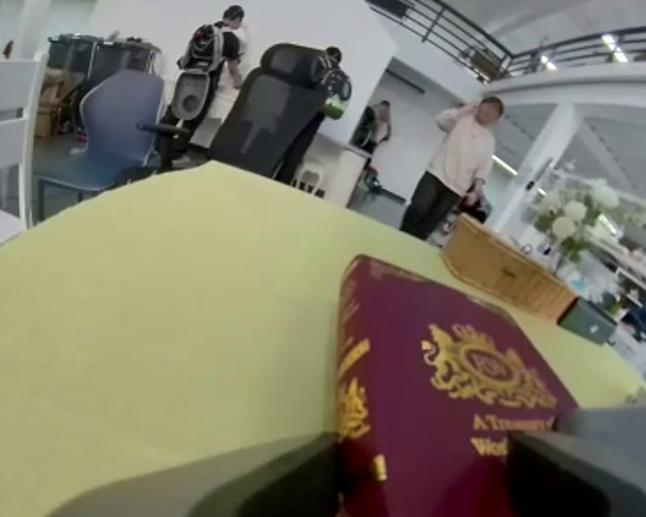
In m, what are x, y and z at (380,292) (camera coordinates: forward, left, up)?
(0.173, -0.037, -0.022)

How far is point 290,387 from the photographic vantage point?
0.151m

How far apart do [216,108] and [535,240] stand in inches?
137.38

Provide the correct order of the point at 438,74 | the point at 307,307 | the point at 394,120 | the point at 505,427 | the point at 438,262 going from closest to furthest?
the point at 505,427, the point at 307,307, the point at 438,262, the point at 438,74, the point at 394,120

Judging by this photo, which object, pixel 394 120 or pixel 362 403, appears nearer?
pixel 362 403

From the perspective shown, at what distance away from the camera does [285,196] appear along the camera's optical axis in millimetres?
466

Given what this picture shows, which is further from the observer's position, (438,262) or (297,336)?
(438,262)

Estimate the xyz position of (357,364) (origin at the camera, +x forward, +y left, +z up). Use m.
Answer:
(0.117, -0.014, -0.049)

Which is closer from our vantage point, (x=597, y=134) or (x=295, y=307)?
(x=295, y=307)

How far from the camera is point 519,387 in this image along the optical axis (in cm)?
12.2

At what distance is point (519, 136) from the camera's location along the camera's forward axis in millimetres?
4215

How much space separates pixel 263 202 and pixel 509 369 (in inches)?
14.89

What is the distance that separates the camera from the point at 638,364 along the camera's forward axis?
2.445 ft

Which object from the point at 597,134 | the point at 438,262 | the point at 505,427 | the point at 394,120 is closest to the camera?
the point at 505,427

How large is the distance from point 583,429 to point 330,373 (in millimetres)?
155

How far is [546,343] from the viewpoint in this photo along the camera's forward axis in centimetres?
31.7

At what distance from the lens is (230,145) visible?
1220 millimetres

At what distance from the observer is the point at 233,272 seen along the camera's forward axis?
238 millimetres

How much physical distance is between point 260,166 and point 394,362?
1.130m

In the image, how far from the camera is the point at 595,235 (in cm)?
130.5

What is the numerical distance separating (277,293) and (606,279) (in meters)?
2.645

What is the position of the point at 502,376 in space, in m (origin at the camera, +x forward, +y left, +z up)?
(0.127, -0.108, -0.073)

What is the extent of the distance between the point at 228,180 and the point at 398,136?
5.558 metres
